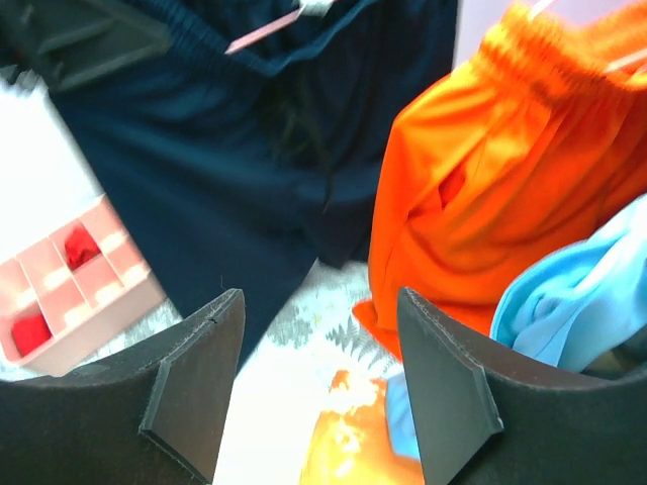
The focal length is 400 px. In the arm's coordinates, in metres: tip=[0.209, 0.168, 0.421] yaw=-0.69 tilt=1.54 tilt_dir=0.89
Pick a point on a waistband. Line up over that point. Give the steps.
Waistband: at (544, 56)
Where the gripper would land: (374, 471)
Offset right in the picture ≈ 0.142 m
Offset up in the picture ≈ 0.178 m
Picture right, in the arm's axes = (cos(yaw), sin(yaw)) = (cos(-0.69), sin(-0.69)) = (0.771, -0.637)
Picture up, in the arm's axes = (-sin(yaw), cos(yaw)) = (0.637, 0.771)
Move = offset right * picture right + offset up * picture up = 0.142 * (0.771, -0.637) + 0.178 * (0.637, 0.771) = (0.223, 0.047) m
Target = tip + move = (0.209, 0.168) + (0.223, 0.047) = (0.432, 0.215) m
Distance to move = sqrt(0.223^2 + 0.047^2) = 0.228 m
Already lined up (within 0.02 m)? 0.228 >= 0.02, so no
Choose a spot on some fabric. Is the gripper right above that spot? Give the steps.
Fabric: at (518, 154)
Where the gripper would land: (374, 471)
Offset right in the picture ≈ 0.136 m
Offset up in the picture ≈ 0.162 m
Picture right, in the arm's axes = (cos(yaw), sin(yaw)) = (cos(-0.69), sin(-0.69)) = (0.771, -0.637)
Picture up, in the arm's axes = (-sin(yaw), cos(yaw)) = (0.637, 0.771)
Move = offset right * picture right + offset up * picture up = 0.136 * (0.771, -0.637) + 0.162 * (0.637, 0.771) = (0.208, 0.038) m
Target = tip + move = (0.209, 0.168) + (0.208, 0.038) = (0.417, 0.206) m
Distance to move = sqrt(0.208^2 + 0.038^2) = 0.211 m
Lined up (within 0.02 m)? 0.211 >= 0.02, so no
